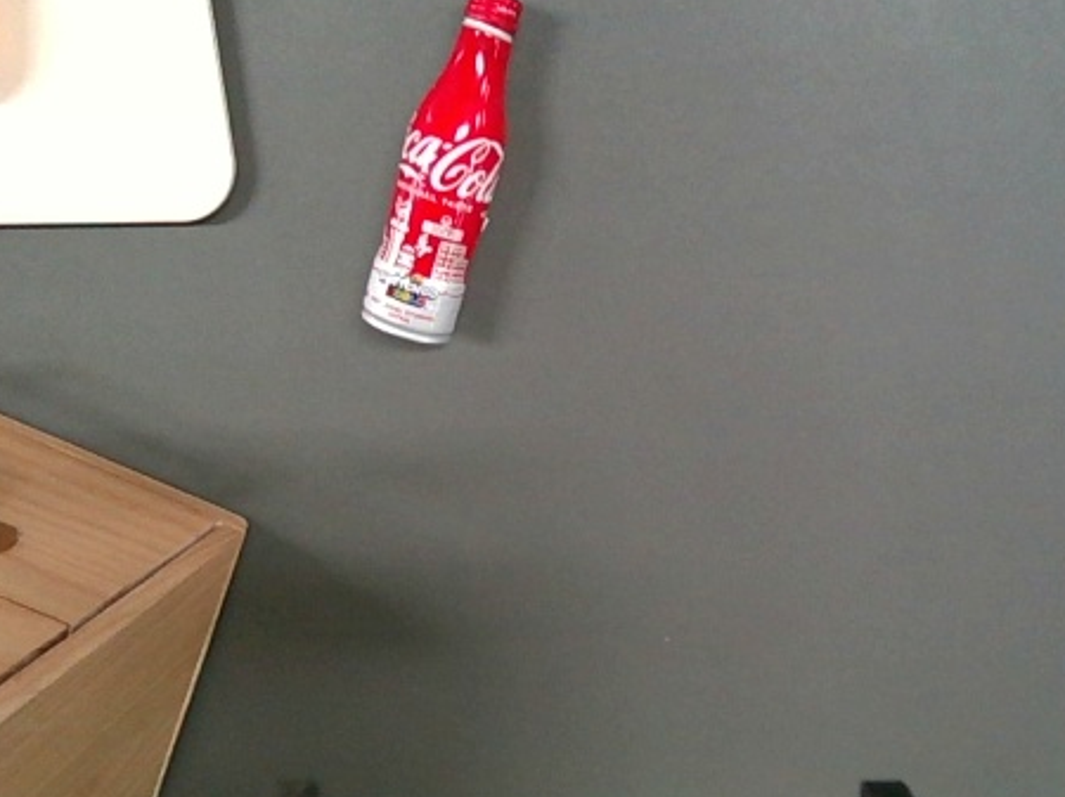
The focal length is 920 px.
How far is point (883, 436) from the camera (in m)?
0.568
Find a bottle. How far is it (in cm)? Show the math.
Pixel: (455, 135)
Opposite edges: (404, 151), (498, 175)
Span in pixels = √((498 − 404)² + (175 − 151)²) = 97 px
True span ≈ 5.0 cm
Distance = focal length × true span ÷ span in pixels = 920 × 5.0 ÷ 97 = 47.4 cm
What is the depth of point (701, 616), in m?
0.611
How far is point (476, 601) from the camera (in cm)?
61.1
